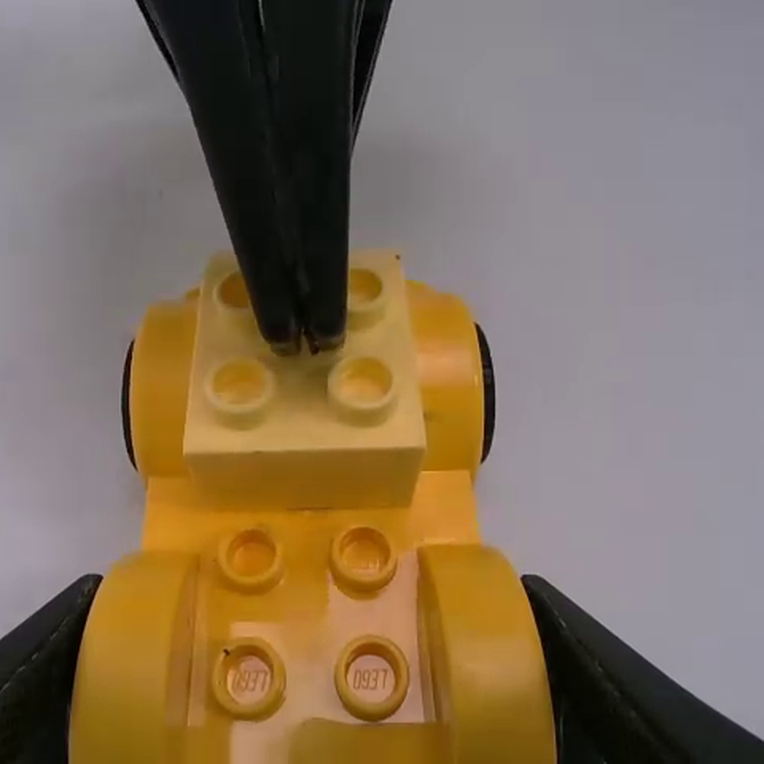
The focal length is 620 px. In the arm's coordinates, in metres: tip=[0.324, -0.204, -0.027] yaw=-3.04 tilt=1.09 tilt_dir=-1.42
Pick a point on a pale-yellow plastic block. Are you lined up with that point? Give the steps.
Pale-yellow plastic block: at (303, 475)
Going straight down, the gripper lands at: (303, 613)
Gap right in the image ≈ 0.003 m
Gap up in the image ≈ 0.015 m
Image right, in the arm's axes = (cos(yaw), sin(yaw)) = (cos(-3.04), sin(-3.04)) = (-0.995, -0.101)
Image up, in the arm's axes = (-sin(yaw), cos(yaw)) = (0.101, -0.995)
Move = gap right × image right + gap up × image up = 0.003 × (-0.995, -0.101) + 0.015 × (0.101, -0.995) = (-0.001, -0.015) m
New position = tip + move = (0.324, -0.204) + (-0.001, -0.015) = (0.323, -0.219) m
Length of the move = √((-0.001)² + (-0.015)²) = 0.015 m
Lined up (within 0.02 m)? 0.015 < 0.02, so yes
